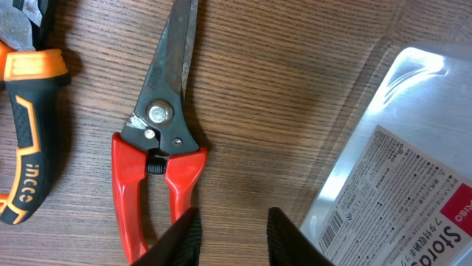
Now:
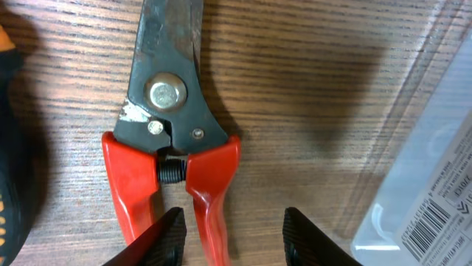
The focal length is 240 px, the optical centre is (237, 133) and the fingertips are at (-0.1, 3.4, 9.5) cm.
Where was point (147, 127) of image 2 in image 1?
[144, 133]
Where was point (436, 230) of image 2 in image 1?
[335, 232]
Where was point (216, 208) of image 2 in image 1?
[185, 196]
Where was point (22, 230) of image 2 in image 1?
[44, 194]
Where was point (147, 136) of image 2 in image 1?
[143, 139]
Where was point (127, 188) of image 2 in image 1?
[124, 175]
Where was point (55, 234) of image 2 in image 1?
[62, 203]
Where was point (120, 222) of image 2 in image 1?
[114, 199]
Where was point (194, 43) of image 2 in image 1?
[182, 84]
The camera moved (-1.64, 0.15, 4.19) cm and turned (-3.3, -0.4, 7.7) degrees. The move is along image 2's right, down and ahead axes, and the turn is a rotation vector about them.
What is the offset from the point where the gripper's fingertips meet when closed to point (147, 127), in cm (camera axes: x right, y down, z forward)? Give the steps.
In image 1: (144, 133)
Lens distortion: small
With the camera's turn undone = (144, 133) rotated by (3.3, 0.4, -7.7) degrees = (146, 132)
Disparity in y = 132 − 127 = 5 px, too small to triangulate
Estimated depth ≈ 8.8 cm
Right of the camera = (x − centre x) × depth / focal length = (147 − 237) × 8.8 / 240 = -3.3 cm
Down from the camera = (y − centre y) × depth / focal length = (127 − 133) × 8.8 / 240 = -0.2 cm
From the fingertips = (right, down, depth) − fingertips = (-3.3, -0.2, 8.8) − (-0.1, 3.4, 9.5) = (-3.2, -3.6, -0.7) cm
If I closed now, would that point be between the fingertips? no
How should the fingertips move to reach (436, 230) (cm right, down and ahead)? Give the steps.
In image 1: (335, 232)
Lens distortion: small
With the camera's turn undone = (335, 232) rotated by (3.3, 0.4, -7.7) degrees = (346, 203)
Disparity in x = 346 − 436 = -90 px
Pixels from centre = 346 − 237 = 109 px
Depth = (focal length × move right − pixels from centre × move ahead) / disparity = (240 × (-1.64) − 109 × 4.19) / (-90) = (-393.6 − 456.71) / (-90) = -850.31 / (-90) = 9.4 cm
Right of the camera ≈ 7.9 cm
Down from the camera ≈ 3.9 cm
From the fingertips = (right, down, depth) − fingertips = (7.9, 3.9, 9.4) − (-0.1, 3.4, 9.5) = (8.0, 0.5, -0.1) cm
If I closed now, would that point be between the fingertips? no
